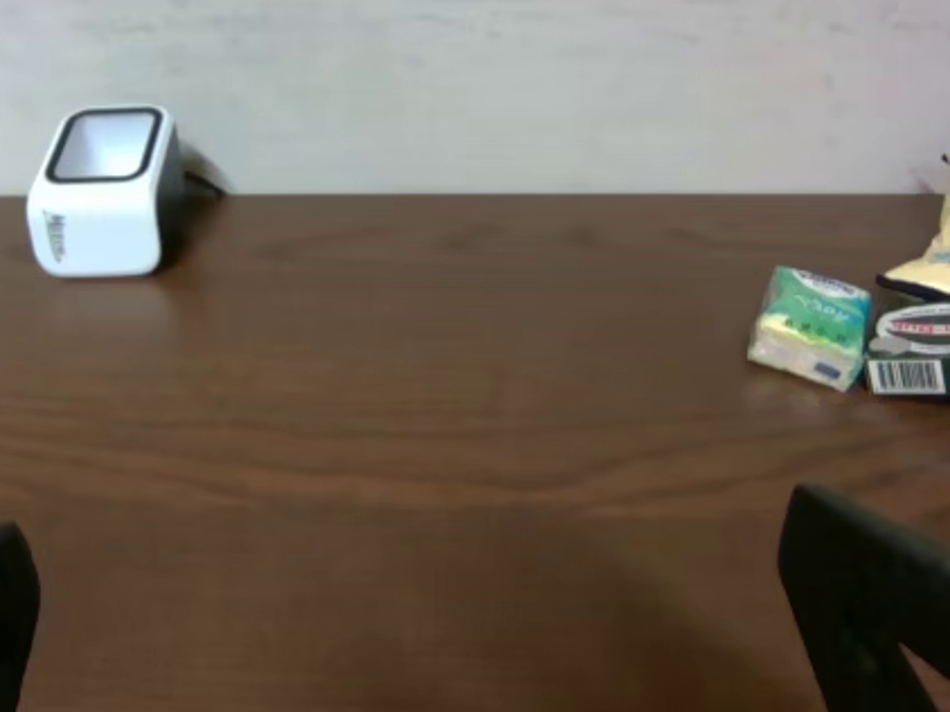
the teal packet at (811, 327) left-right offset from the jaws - Right 22.0 centimetres.
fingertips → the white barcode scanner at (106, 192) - 44.2 centimetres.
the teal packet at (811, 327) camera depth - 38.1 centimetres.
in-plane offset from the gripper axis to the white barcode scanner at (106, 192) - Left 18.8 centimetres and down 6.2 centimetres.
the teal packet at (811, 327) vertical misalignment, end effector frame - Down 9.8 centimetres.
